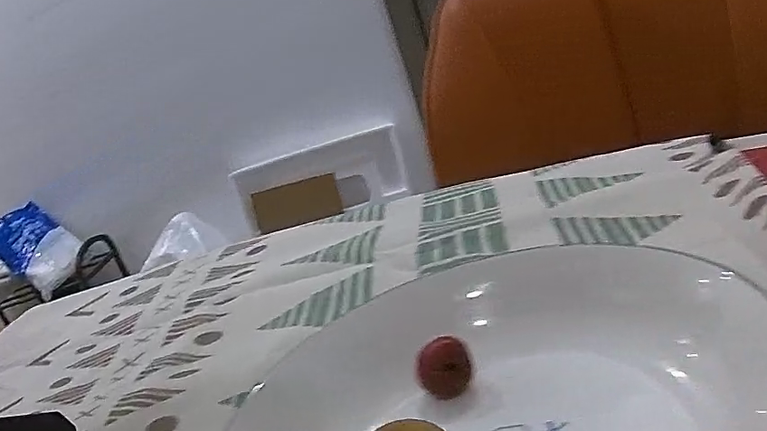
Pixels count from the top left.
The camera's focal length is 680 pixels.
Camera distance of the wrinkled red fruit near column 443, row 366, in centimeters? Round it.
28 cm

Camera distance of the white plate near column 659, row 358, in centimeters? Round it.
25 cm

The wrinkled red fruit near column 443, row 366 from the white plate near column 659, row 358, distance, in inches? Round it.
3 in

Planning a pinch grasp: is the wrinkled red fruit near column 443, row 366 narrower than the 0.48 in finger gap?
No

